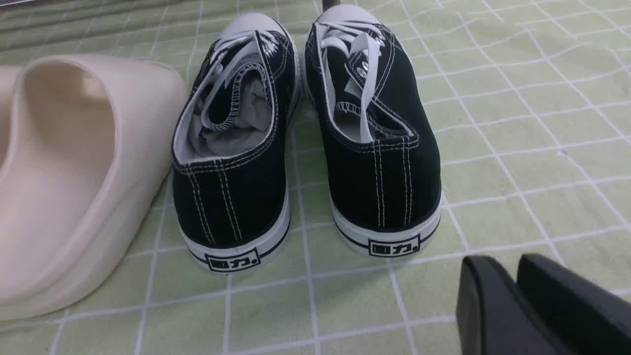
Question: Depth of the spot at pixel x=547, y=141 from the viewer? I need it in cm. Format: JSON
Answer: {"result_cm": 32.8}

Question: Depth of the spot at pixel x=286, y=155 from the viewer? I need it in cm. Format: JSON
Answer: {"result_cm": 35.0}

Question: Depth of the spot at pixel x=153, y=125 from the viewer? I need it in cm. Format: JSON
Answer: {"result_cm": 33.3}

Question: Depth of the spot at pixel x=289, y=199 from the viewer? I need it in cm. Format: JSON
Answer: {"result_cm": 31.5}

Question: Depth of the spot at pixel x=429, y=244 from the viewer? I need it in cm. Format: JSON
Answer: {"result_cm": 27.3}

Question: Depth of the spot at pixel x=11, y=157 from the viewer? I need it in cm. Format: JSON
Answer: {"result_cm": 30.9}

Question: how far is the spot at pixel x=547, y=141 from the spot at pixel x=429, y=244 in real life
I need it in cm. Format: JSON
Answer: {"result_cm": 13.3}

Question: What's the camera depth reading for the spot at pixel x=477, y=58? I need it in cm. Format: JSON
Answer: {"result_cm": 42.5}

